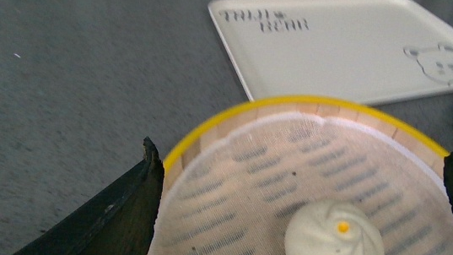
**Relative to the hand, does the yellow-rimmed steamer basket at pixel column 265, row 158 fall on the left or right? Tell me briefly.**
Left, no doubt.

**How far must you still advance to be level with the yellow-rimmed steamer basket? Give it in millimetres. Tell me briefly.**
Close to 130 mm.

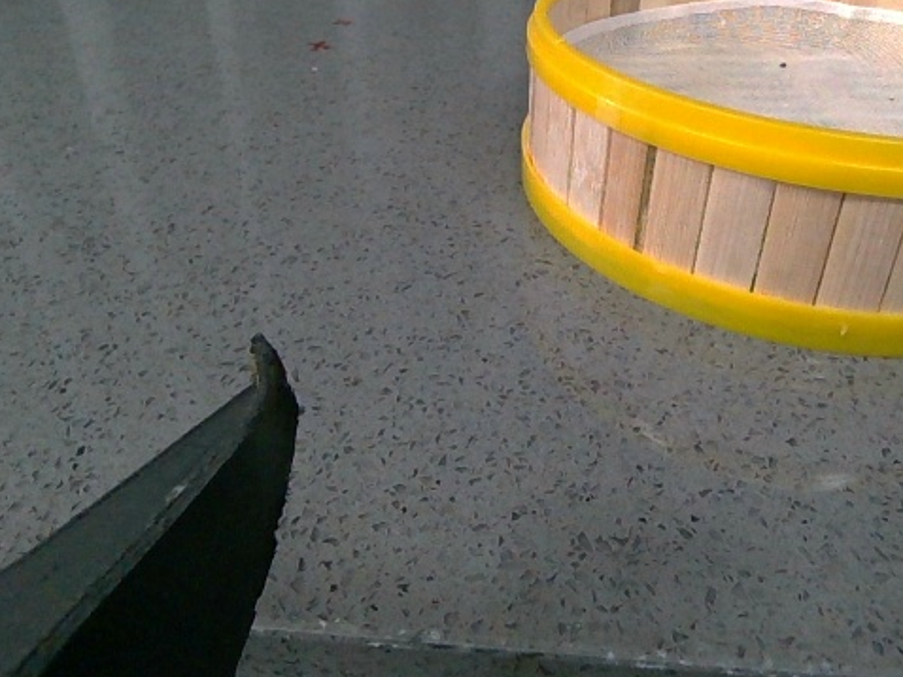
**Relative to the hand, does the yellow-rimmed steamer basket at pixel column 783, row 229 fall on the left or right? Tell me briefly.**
Right, no doubt.

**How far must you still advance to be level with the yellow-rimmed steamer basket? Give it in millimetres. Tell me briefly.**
Close to 104 mm.

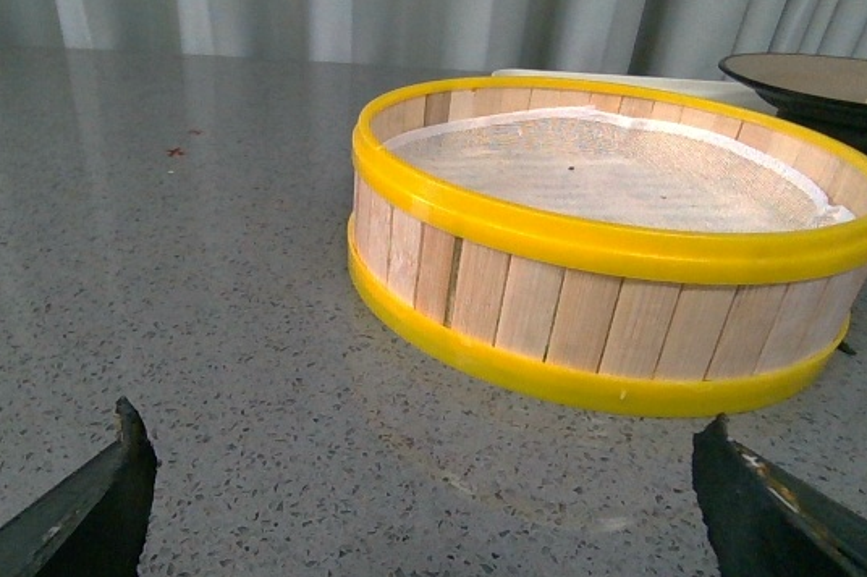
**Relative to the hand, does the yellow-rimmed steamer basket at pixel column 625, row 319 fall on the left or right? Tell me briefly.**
Right, no doubt.

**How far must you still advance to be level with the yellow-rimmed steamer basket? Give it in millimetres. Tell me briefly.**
Close to 100 mm.

